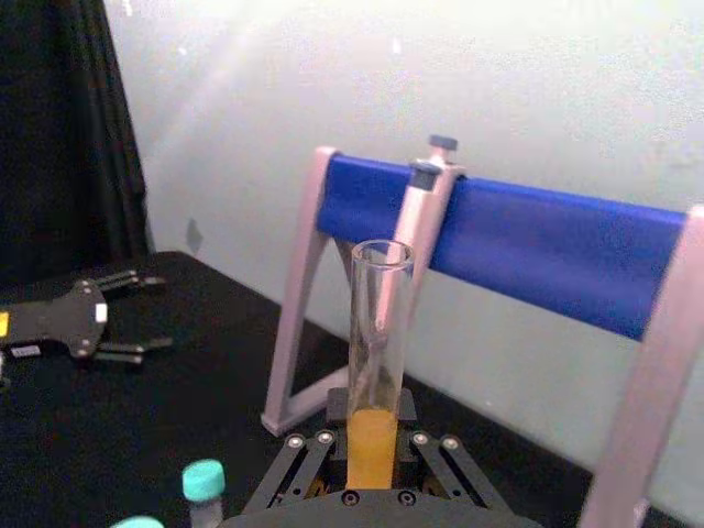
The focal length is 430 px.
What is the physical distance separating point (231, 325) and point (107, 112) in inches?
22.10

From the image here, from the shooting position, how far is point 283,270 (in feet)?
2.186

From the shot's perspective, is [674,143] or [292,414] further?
[292,414]

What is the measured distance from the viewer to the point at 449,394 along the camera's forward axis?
0.492 m

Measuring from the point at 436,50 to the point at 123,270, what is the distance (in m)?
0.699

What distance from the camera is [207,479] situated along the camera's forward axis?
233mm

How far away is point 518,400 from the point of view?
434 millimetres

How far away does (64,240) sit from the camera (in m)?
0.894

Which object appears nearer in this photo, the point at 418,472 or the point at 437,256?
the point at 418,472

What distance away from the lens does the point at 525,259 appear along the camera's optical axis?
0.261 m

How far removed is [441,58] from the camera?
1.287 ft

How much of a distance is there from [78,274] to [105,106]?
344mm

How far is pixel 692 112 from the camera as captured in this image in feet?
0.925

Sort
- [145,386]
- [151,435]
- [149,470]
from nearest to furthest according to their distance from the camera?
1. [149,470]
2. [151,435]
3. [145,386]

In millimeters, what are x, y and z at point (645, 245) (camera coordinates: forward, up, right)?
(217, 9, 150)

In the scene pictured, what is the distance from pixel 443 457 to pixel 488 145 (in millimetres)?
318

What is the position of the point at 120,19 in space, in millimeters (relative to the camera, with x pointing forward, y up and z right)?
(807, 461, -430)

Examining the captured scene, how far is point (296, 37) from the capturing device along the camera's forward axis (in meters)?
0.511

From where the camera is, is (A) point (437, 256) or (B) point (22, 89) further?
(B) point (22, 89)

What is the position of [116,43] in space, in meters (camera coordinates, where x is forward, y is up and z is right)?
(0.844, 0.435, -0.459)

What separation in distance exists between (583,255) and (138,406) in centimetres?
45.0

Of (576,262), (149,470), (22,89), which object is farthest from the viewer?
(22,89)

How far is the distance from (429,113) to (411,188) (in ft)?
0.566
